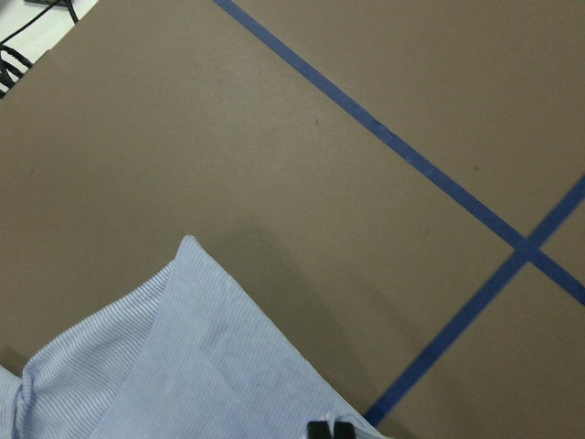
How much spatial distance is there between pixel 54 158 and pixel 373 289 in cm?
28.4

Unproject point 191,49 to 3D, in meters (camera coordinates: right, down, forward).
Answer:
(-0.086, -0.141, 0.355)

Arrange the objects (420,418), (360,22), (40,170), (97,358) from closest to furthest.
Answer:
(420,418) → (97,358) → (360,22) → (40,170)

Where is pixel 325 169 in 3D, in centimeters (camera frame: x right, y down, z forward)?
(2.4, -3.5, 30.9)

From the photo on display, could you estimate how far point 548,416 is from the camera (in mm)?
249

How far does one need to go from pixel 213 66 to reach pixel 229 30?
34 mm

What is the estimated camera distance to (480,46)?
0.308 metres

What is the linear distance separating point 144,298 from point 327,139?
178mm

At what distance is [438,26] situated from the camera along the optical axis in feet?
1.042

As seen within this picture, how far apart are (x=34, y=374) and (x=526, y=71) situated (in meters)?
0.420

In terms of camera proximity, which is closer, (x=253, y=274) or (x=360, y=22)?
(x=253, y=274)

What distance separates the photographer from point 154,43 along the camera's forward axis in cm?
36.4

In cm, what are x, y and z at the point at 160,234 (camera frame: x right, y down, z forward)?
(-10.1, 1.3, 32.2)

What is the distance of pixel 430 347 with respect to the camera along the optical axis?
26.9cm

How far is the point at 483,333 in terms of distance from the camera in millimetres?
265

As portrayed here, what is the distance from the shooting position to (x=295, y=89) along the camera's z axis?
32.8 centimetres

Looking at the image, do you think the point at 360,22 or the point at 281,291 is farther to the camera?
the point at 360,22

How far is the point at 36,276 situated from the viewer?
0.334 meters

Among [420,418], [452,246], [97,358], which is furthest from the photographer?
[97,358]

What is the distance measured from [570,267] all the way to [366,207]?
132mm

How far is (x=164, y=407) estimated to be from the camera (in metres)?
0.287

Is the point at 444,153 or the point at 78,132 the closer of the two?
the point at 444,153
